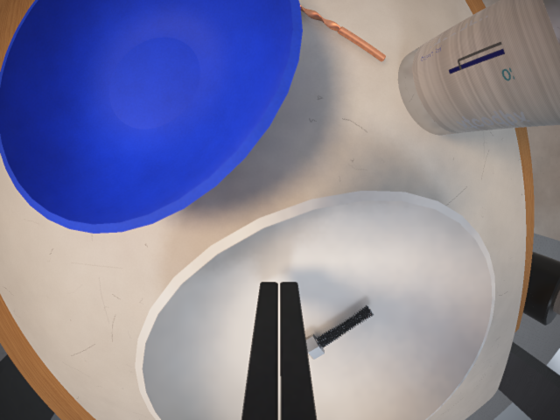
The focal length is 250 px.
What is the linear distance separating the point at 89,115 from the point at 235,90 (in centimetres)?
7.7

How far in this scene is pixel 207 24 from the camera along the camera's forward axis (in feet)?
0.312

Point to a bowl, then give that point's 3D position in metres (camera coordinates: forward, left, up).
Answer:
(337,277), at (0.128, -0.030, -0.036)

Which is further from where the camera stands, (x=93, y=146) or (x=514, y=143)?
(x=514, y=143)

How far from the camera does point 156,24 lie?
0.094 meters

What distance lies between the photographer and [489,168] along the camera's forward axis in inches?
5.42

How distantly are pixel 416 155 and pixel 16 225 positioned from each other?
260 millimetres

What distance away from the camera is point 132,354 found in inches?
4.94

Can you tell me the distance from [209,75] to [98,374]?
0.215 m

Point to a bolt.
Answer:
(332, 334)

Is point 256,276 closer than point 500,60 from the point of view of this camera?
No

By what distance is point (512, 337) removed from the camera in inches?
7.28

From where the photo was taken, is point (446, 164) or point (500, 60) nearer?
point (500, 60)

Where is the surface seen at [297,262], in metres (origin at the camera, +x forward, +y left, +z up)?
(0.119, -0.009, -0.025)

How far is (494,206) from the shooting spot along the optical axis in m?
0.144

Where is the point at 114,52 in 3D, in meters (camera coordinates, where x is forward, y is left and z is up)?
(0.093, 0.087, 0.082)

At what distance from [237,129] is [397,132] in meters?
0.090

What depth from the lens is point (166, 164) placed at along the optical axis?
9.8cm

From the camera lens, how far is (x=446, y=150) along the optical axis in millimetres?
130
